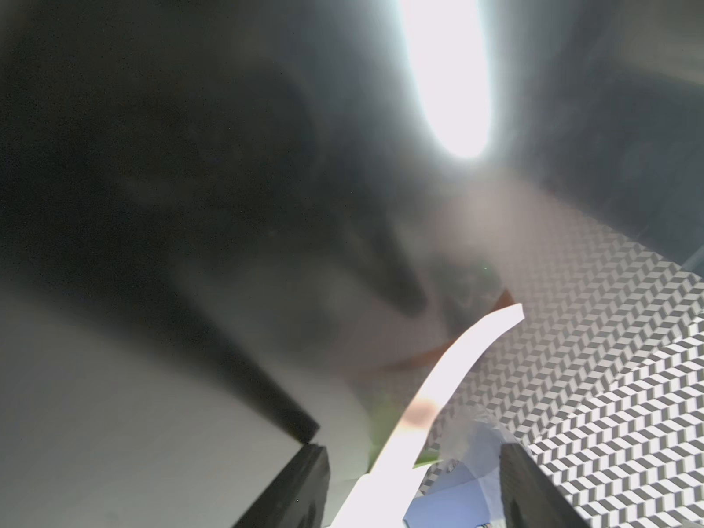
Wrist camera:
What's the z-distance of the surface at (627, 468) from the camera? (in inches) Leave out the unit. 22.8
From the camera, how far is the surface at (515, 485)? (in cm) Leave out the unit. 6.8
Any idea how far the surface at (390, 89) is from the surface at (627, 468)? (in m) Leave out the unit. 0.935
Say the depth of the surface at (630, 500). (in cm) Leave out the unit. 55.2
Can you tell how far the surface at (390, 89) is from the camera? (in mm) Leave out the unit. 46
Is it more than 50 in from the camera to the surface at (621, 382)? No.
